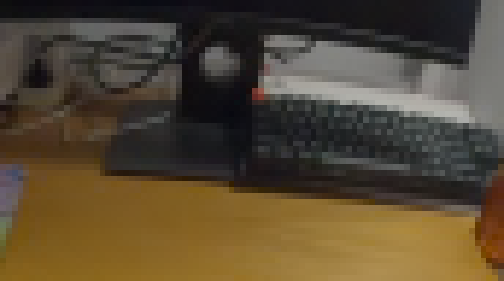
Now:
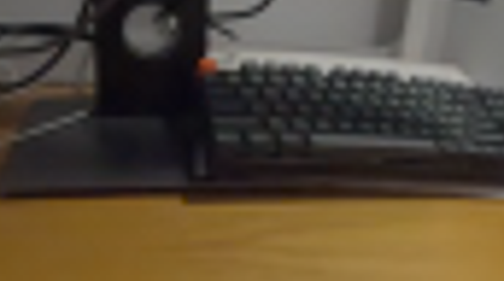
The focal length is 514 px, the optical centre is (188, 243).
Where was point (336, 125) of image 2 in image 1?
[341, 149]
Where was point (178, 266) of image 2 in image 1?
[220, 231]
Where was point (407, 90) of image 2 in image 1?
[404, 124]
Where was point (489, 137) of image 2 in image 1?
[462, 166]
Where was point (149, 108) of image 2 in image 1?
[215, 118]
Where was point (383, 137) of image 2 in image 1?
[375, 160]
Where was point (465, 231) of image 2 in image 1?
[425, 233]
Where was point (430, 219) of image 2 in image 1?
[401, 222]
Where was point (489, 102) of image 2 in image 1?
[472, 137]
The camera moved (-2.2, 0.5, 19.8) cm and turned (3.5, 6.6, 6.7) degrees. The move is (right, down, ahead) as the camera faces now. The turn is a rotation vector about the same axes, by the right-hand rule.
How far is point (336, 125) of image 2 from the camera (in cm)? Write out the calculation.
In image 1: (341, 149)
Lens distortion: too large to triangulate
Depth by eye ≈ 39.8 cm
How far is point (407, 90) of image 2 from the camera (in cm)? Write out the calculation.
In image 1: (404, 124)
Lens distortion: too large to triangulate
Depth by eye ≈ 45.0 cm
